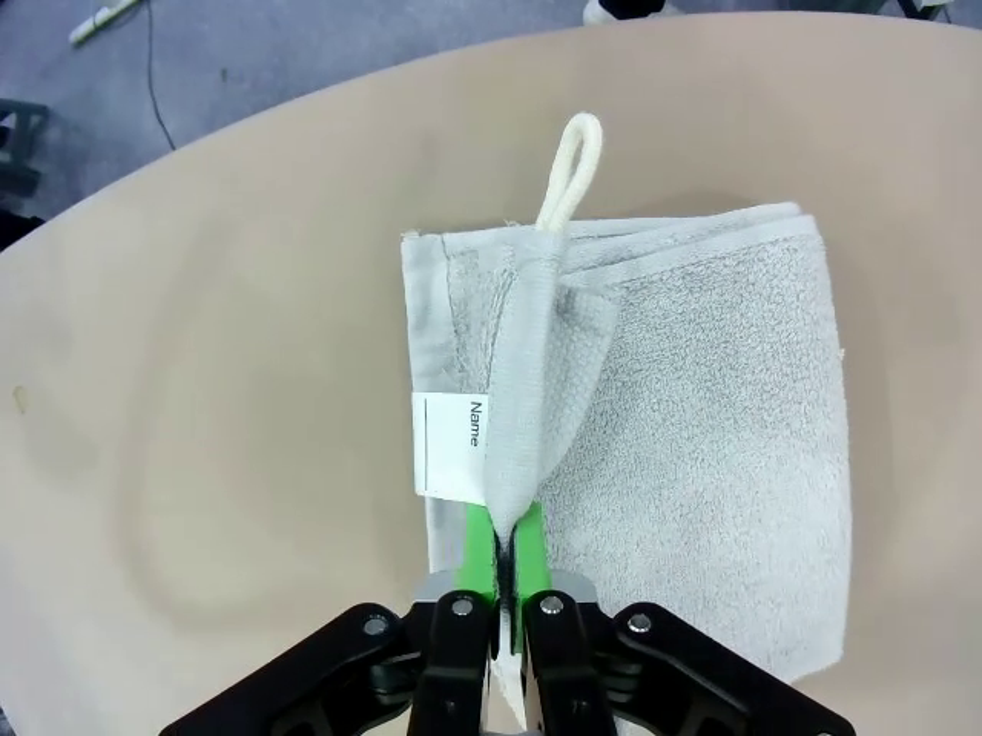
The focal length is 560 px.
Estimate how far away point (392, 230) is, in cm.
21.6
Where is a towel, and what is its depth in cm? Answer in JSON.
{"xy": [677, 394], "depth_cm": 17.6}
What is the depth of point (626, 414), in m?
0.179
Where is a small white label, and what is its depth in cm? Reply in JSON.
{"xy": [448, 420], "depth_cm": 14.2}
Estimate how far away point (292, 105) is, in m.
0.219
